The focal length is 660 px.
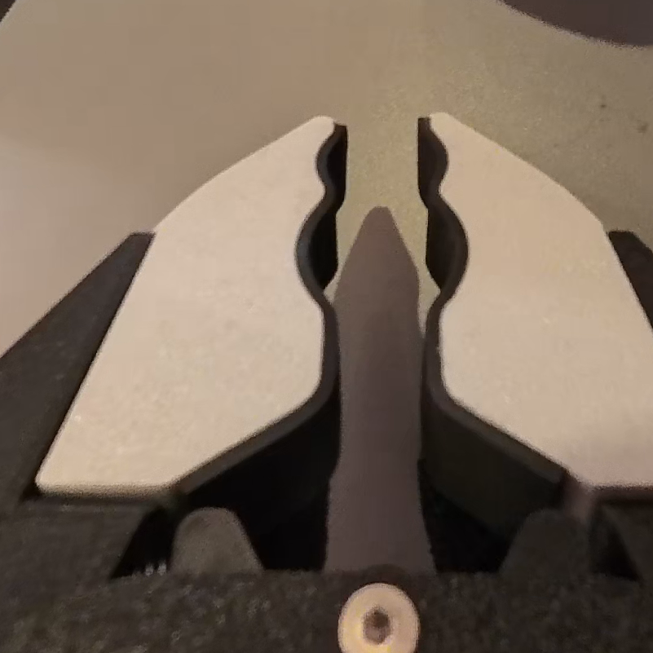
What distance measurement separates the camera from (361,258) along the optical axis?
16.3 centimetres

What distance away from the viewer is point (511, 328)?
0.261 ft

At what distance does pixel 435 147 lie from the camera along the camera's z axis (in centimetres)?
10.9

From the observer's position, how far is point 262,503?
0.077 m

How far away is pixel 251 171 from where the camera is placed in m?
0.106

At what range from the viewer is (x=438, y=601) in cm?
5.6

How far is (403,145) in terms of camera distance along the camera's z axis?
6.43 inches

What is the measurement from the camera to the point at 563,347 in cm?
7.7
